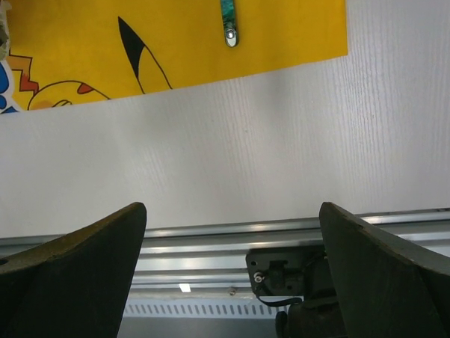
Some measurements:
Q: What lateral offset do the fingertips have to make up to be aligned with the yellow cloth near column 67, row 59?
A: left by 7.3 inches
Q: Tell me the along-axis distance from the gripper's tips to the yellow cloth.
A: 8.5 inches
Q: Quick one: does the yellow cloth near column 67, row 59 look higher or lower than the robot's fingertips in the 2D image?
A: higher
